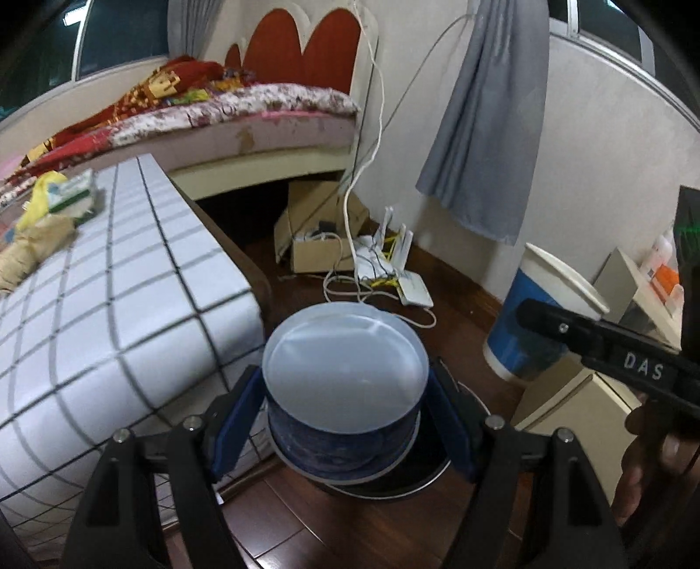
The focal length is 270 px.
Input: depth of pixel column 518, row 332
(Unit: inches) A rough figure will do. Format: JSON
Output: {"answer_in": 6}
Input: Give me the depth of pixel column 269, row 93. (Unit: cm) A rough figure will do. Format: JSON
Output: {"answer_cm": 60}
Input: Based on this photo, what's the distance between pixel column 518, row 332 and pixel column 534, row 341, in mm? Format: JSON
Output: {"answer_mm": 13}
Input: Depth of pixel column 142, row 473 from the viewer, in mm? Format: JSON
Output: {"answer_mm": 53}
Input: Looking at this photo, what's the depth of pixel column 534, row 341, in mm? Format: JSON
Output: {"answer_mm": 133}
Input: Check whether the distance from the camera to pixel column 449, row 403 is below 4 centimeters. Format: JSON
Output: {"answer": false}
